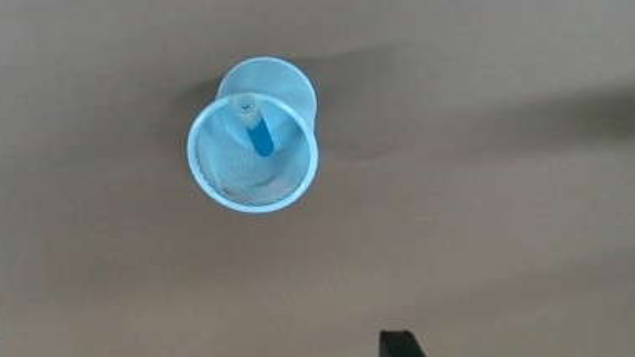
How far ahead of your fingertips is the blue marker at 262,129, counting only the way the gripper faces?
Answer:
35.2 centimeters.
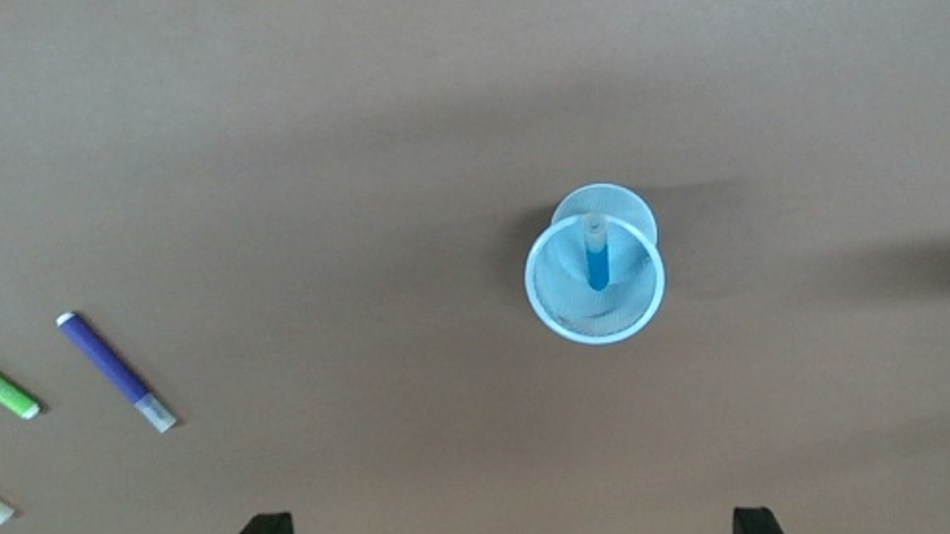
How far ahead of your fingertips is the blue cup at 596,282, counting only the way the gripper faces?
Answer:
40.2 centimeters.
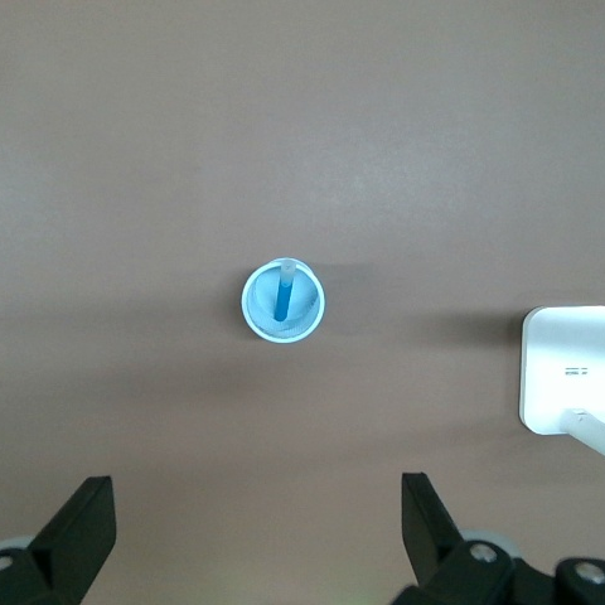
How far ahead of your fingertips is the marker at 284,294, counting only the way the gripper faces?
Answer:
43.1 centimeters.
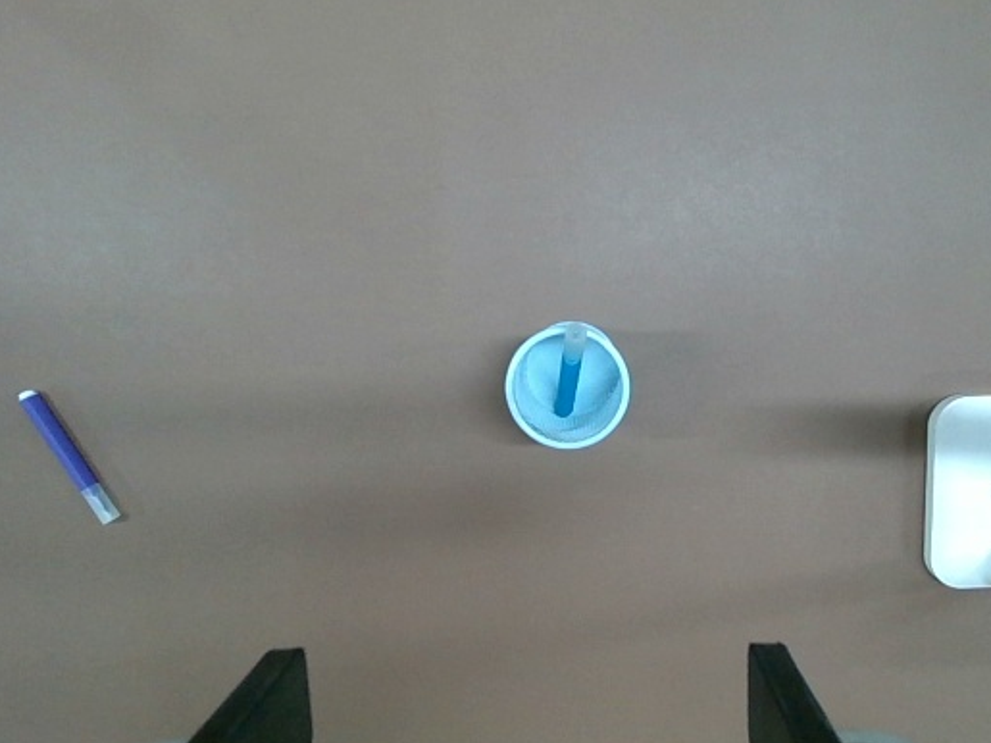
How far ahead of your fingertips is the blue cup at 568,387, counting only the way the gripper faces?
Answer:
44.8 centimeters.
